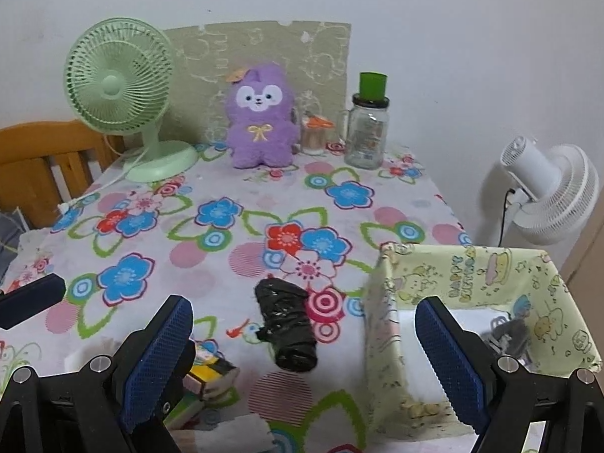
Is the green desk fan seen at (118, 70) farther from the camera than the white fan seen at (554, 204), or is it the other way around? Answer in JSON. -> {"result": "white fan"}
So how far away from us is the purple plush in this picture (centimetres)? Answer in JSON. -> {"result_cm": 56.9}
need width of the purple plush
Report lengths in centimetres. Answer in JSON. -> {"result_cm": 12.8}
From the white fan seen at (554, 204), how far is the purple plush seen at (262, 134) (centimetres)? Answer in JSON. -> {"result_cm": 69.1}
